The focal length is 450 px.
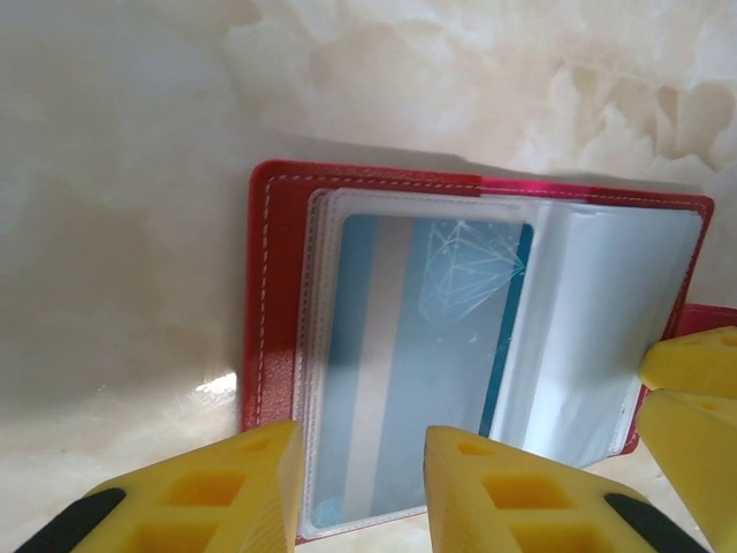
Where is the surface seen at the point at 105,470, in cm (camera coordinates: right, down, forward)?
(-6.0, 4.4, 10.5)

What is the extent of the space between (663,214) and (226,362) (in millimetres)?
142

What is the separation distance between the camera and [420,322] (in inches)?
4.66

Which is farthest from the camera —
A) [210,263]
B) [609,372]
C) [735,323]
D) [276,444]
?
[735,323]

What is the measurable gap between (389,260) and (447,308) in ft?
0.075

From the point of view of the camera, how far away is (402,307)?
11.5 cm

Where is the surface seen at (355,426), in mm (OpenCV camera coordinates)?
(-1, 38, 119)

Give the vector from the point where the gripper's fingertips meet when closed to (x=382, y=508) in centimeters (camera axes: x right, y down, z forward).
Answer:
(0.6, 3.2, 3.7)

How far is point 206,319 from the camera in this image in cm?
10.4

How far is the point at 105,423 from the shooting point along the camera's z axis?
4.00 inches

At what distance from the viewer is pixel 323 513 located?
0.122 metres

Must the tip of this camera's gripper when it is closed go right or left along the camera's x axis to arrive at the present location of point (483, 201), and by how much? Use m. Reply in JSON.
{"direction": "right", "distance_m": 0.031}

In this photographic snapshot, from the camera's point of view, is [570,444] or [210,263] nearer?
[210,263]

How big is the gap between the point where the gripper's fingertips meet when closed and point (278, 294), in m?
0.038

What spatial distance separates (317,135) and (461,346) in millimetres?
68

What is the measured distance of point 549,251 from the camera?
0.130 meters

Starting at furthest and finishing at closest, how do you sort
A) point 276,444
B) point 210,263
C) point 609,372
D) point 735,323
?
point 735,323, point 609,372, point 210,263, point 276,444

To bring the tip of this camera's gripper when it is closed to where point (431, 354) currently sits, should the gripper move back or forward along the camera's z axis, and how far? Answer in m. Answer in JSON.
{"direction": "forward", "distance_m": 0.029}

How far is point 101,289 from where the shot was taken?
0.307 feet

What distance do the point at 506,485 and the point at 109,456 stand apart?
0.088 meters

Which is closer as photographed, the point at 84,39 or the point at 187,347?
the point at 84,39

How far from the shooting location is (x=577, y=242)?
13.3cm

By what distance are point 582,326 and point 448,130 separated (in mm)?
77

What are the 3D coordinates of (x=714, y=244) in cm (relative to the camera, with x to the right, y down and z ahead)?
(13.5, -1.4, 17.2)

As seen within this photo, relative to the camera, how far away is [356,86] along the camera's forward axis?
102mm

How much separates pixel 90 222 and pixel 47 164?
0.041 feet

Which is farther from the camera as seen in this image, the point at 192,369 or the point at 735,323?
the point at 735,323
